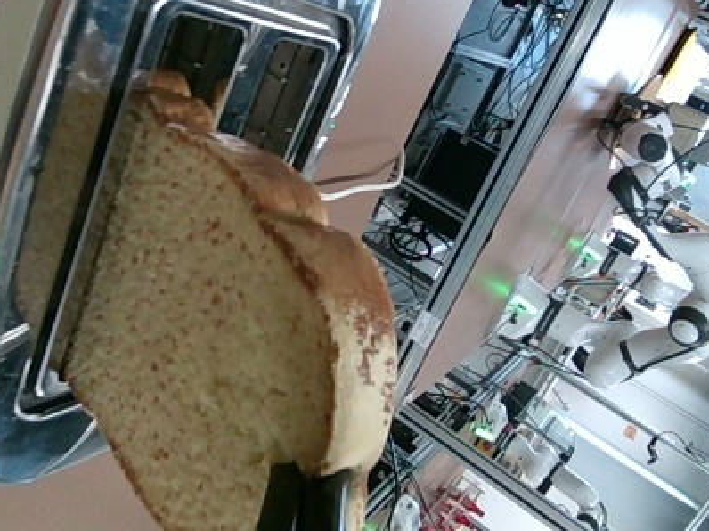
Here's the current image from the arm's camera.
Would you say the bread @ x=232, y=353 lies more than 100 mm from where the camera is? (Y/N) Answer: Y
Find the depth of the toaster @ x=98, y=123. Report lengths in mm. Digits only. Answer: 197
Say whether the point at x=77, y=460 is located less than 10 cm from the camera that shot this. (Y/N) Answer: N
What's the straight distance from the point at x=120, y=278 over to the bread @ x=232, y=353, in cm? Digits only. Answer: 6.1
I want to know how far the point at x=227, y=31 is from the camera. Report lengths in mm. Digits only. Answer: 225
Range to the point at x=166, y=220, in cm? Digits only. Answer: 19.0
